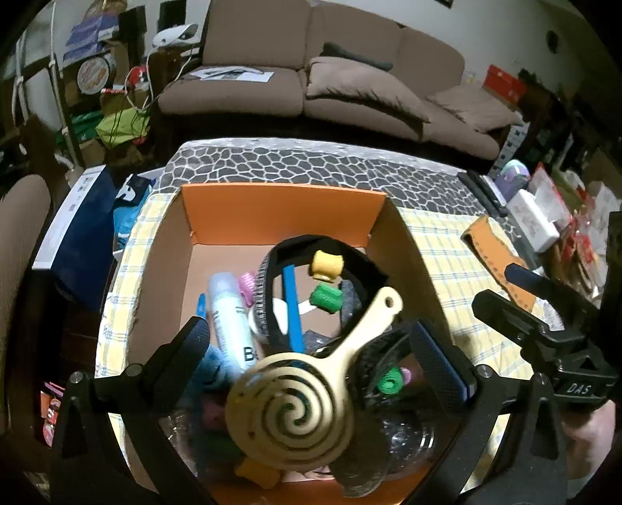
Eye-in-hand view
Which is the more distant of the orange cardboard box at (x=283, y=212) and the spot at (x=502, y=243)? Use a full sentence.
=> In this photo, of the orange cardboard box at (x=283, y=212) and the spot at (x=502, y=243), the more distant one is the spot at (x=502, y=243).
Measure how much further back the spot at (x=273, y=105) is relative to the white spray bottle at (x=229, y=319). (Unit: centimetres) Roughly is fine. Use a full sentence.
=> The difference in camera distance, the spot at (x=273, y=105) minus the white spray bottle at (x=229, y=319), is 59 cm.
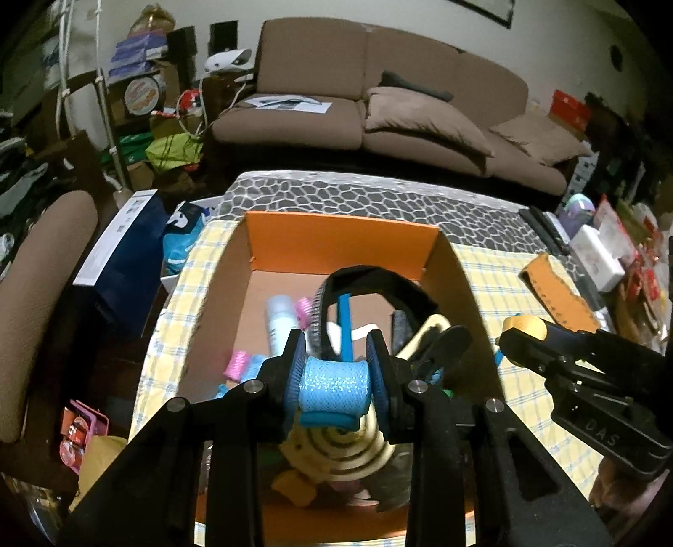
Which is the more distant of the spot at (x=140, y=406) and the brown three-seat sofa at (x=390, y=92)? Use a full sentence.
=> In this photo, of the spot at (x=140, y=406) and the brown three-seat sofa at (x=390, y=92), the more distant one is the brown three-seat sofa at (x=390, y=92).
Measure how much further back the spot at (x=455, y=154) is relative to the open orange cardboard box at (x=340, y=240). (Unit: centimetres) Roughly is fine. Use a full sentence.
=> The difference in camera distance, the spot at (x=455, y=154) minus the open orange cardboard box at (x=340, y=240), is 59 cm.
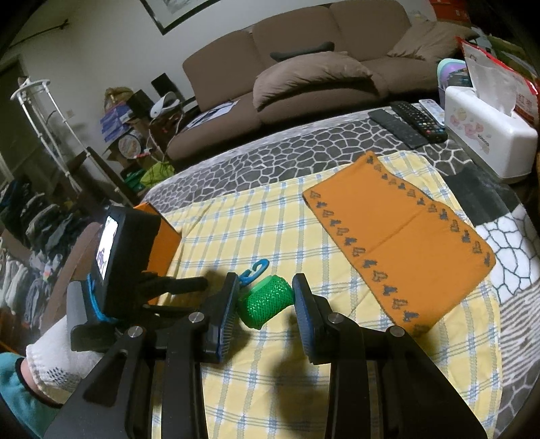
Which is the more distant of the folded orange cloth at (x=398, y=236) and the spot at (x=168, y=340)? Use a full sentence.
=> In this photo, of the folded orange cloth at (x=398, y=236) and the spot at (x=168, y=340), the more distant one is the folded orange cloth at (x=398, y=236).
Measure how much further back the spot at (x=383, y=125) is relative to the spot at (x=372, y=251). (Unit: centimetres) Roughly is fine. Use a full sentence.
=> The difference in camera distance, the spot at (x=383, y=125) minus the spot at (x=372, y=251), is 14 cm.
